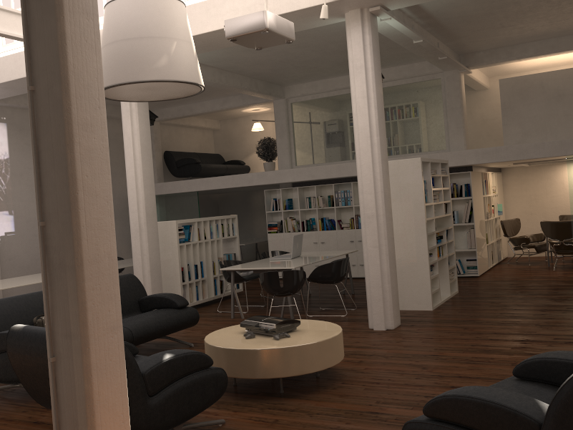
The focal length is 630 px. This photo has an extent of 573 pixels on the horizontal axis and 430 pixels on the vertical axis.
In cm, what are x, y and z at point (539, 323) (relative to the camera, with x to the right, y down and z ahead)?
(378, 161, 969)

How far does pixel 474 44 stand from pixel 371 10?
18.2 ft

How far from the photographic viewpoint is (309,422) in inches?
237

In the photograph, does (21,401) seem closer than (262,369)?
No

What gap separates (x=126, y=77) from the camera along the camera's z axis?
747cm

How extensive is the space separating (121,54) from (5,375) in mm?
4056

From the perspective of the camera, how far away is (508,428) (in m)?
3.76

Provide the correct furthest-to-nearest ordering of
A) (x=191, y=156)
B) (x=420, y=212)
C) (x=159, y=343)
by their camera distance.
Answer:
(x=191, y=156) → (x=420, y=212) → (x=159, y=343)

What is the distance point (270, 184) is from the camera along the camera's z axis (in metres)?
17.1

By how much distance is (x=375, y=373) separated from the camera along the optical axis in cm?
753

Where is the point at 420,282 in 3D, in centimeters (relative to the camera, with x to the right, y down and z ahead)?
(238, 119, 1137)

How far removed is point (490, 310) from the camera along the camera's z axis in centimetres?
1097

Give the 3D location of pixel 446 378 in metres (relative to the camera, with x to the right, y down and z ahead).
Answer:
(1.77, 1.81, 7.14)

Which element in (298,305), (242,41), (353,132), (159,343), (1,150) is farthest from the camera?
(353,132)

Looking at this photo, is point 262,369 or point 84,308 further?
point 262,369

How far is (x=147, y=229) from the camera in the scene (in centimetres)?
1214

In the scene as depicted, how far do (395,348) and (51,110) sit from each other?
5968 millimetres

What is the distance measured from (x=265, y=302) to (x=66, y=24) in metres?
9.33

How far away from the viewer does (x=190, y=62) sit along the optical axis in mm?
7826

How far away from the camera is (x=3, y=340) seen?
743cm

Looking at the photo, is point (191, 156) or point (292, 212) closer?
point (292, 212)

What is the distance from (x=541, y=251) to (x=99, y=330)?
14.8m

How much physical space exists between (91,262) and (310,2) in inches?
253
